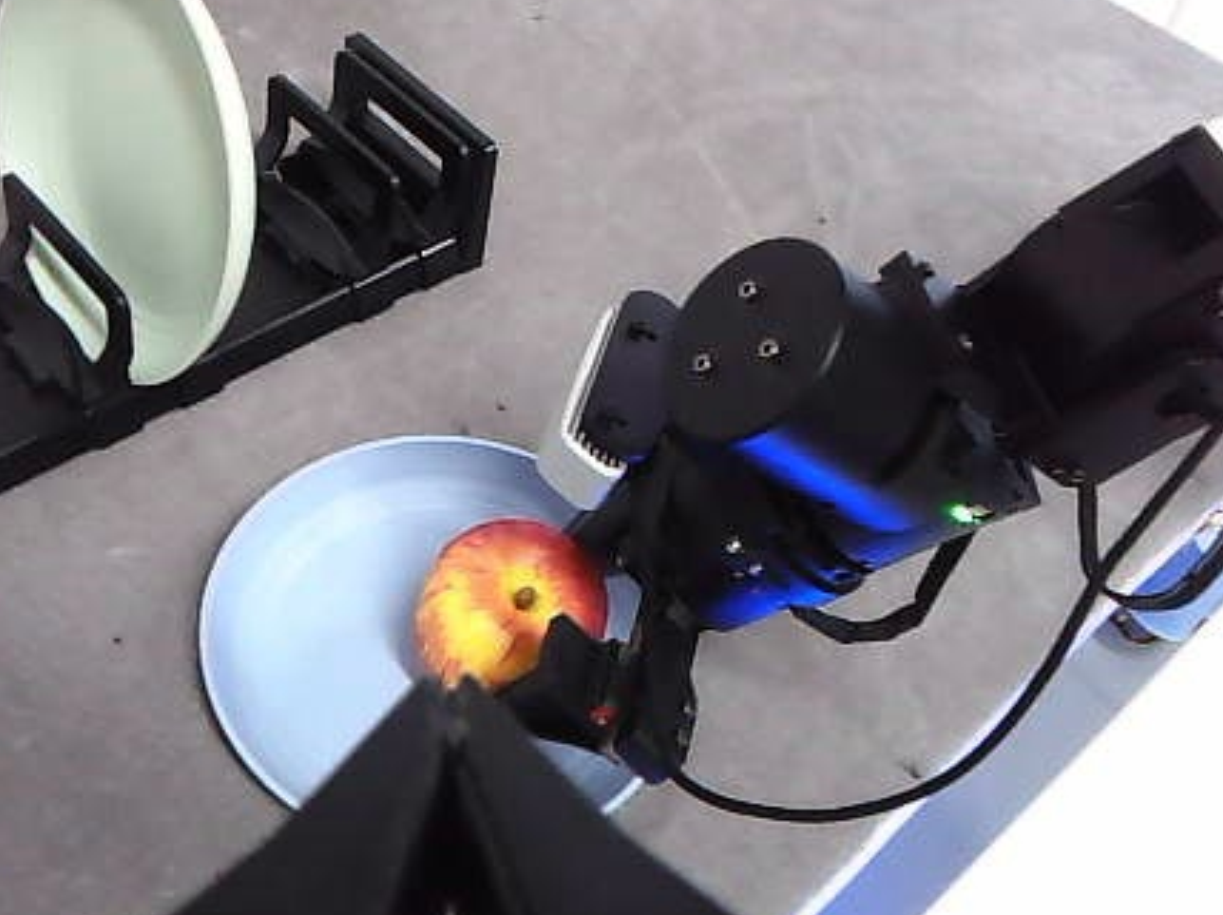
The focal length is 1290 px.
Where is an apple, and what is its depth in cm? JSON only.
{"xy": [503, 577], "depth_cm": 50.0}
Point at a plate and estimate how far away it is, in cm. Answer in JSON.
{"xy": [320, 571], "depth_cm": 55.7}
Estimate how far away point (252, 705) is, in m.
0.508
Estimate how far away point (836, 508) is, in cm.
37.5
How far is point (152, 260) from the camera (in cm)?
59.5
